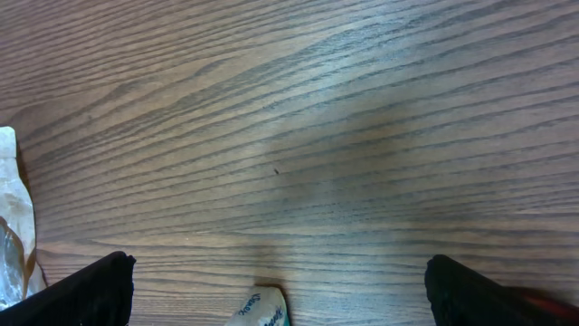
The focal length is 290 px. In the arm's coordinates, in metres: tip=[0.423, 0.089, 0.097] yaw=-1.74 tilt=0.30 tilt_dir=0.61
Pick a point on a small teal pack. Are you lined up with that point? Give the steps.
Small teal pack: pixel (262, 311)
Going straight down, the gripper lands at: (321, 182)
Gap right in the picture ≈ -0.034 m
Gap up in the picture ≈ -0.083 m
Picture right, in the arm's axes = (cos(yaw), sin(yaw)) = (cos(-1.74), sin(-1.74)) = (-0.168, -0.986)
Picture up, in the arm's axes = (-sin(yaw), cos(yaw)) = (0.986, -0.168)
Move = gap right · picture right + gap up · picture up = -0.034 · (-0.168, -0.986) + (-0.083) · (0.986, -0.168) = (-0.076, 0.047) m
Goal = tip + move = (0.423, 0.089) + (-0.076, 0.047) = (0.347, 0.136) m
Distance to move = √((-0.076)² + 0.047²) = 0.089 m
Lined up (within 0.02 m)? 0.089 ≥ 0.02, so no
